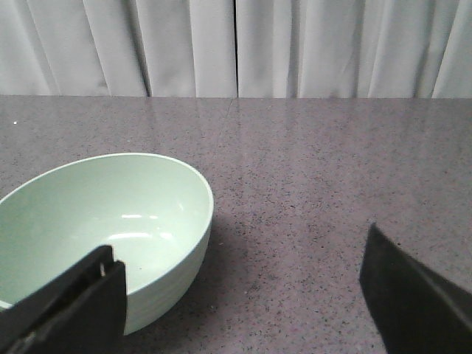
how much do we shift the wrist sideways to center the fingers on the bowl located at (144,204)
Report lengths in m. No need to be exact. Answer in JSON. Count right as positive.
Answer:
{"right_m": -0.11}
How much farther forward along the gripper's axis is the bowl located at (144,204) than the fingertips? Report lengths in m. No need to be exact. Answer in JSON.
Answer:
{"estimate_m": 0.27}
